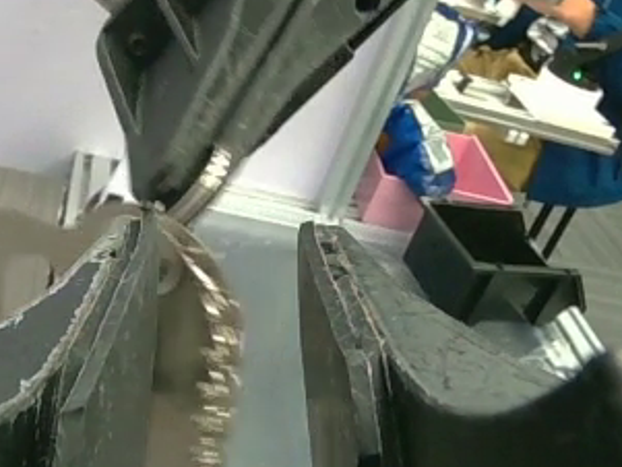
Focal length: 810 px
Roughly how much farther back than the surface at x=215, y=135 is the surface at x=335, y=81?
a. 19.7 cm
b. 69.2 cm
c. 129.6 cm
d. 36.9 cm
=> b
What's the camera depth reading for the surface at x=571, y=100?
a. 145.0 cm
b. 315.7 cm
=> a
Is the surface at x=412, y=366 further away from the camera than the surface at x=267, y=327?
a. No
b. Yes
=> a
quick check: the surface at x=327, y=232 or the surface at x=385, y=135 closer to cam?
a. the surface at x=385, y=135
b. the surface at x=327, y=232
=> b
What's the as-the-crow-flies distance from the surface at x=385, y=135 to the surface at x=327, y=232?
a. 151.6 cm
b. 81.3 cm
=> b
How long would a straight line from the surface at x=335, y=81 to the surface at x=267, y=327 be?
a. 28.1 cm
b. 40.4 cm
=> a
